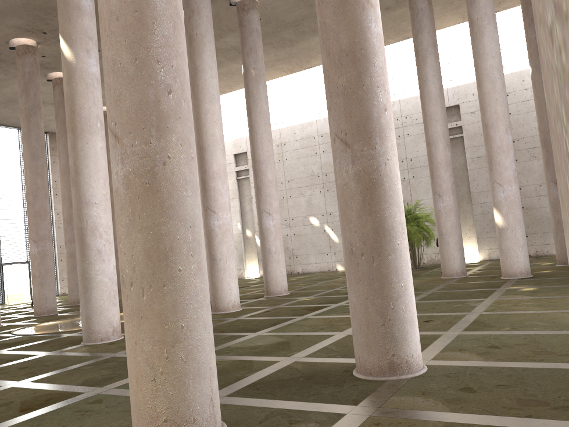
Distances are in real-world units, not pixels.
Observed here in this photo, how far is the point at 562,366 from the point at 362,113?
359cm

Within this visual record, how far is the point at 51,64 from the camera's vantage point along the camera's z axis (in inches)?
880

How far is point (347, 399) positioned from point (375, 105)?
3.31m

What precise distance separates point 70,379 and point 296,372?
3.52m

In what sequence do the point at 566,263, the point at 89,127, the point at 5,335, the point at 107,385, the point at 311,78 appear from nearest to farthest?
the point at 107,385
the point at 89,127
the point at 5,335
the point at 566,263
the point at 311,78

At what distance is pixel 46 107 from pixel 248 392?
26.7 meters

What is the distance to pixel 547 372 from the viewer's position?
5.52 meters

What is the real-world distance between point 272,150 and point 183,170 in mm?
13274

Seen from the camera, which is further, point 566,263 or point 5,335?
point 566,263

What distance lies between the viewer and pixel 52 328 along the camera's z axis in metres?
14.7

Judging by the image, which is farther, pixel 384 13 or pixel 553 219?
pixel 384 13

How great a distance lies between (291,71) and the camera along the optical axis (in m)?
26.4

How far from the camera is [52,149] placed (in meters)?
33.2

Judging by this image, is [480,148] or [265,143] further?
[480,148]

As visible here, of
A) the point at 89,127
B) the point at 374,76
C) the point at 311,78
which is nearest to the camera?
the point at 374,76

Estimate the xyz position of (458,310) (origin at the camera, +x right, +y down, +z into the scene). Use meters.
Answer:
(3.45, 1.93, 10.20)

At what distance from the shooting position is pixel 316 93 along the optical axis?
2789 cm

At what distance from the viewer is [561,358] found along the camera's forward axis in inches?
236

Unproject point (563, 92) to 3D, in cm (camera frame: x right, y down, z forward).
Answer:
(14, -6, 25)

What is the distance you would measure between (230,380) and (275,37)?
18157mm

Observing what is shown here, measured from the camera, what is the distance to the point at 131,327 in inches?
179

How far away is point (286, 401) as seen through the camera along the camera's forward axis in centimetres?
545

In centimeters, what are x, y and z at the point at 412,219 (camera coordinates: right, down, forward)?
(567, 27, 2285)
